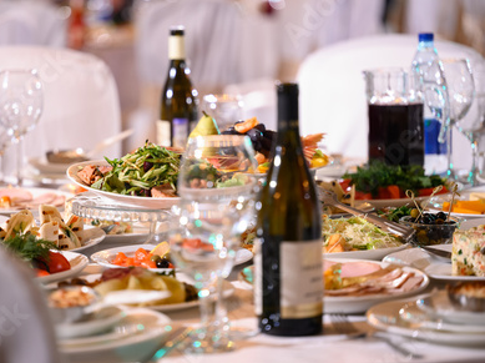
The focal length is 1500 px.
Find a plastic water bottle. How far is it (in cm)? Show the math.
Pixel: (430, 112)
Edge pixels: (424, 33), (436, 172)
Size in the image = sqrt((436 - 424)^2 + (172 - 33)^2) = 140 px
Actual size: about 24.5 cm
Depth = focal length * actual size / size in the image = 1500 * 24.5 / 140 = 262.5 cm
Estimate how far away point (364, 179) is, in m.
2.383
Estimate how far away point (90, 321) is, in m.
1.677
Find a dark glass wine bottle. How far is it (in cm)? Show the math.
Pixel: (289, 233)
Edge pixels: (287, 84), (292, 336)
Size in the image = sqrt((292 - 287)^2 + (336 - 84)^2) = 252 px
Actual size: about 29.1 cm
Depth = focal length * actual size / size in the image = 1500 * 29.1 / 252 = 173.2 cm
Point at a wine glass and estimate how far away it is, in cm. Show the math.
Pixel: (212, 225)
Edge pixels: (202, 352), (220, 135)
Size in the image = sqrt((220 - 202)^2 + (352 - 135)^2) = 218 px
Actual size: about 25.0 cm
Depth = focal length * actual size / size in the image = 1500 * 25.0 / 218 = 172.0 cm
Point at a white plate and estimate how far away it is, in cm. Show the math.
Pixel: (353, 300)
Edge pixels: (238, 277), (423, 290)
Size in the image = sqrt((423 - 238)^2 + (290 - 277)^2) = 185 px
Actual size: about 21.9 cm
Depth = focal length * actual size / size in the image = 1500 * 21.9 / 185 = 177.6 cm
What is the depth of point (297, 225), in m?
1.738
